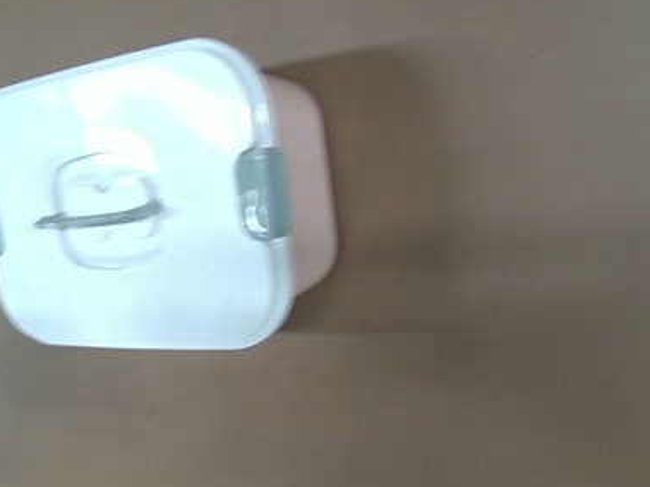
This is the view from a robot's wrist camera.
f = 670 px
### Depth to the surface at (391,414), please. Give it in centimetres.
Roughly 63.8 centimetres from the viewpoint.

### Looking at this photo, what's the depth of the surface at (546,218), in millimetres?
544 millimetres, roughly.

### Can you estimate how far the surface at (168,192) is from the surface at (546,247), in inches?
About 12.2 inches, straight-line.

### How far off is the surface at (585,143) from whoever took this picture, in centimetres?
I'd say 52.2 centimetres.

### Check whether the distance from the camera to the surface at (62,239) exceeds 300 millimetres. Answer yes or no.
Yes.

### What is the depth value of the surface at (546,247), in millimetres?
Its depth is about 547 millimetres.

